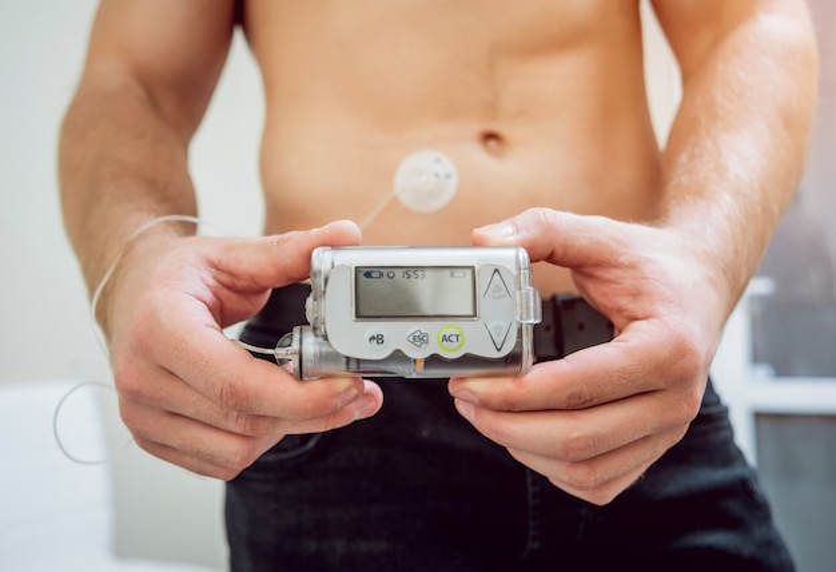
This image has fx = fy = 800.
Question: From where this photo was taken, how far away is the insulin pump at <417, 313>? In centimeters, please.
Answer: 30.4 centimeters or so.

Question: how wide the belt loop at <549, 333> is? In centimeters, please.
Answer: That'd be about 1.5 centimeters.

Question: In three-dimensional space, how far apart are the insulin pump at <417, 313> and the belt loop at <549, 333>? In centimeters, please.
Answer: The distance is about 14.2 centimeters.

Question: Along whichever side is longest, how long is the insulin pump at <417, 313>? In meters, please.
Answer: It measures roughly 0.100 meters.

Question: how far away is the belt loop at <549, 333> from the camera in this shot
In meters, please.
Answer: I'd say 0.427 meters.

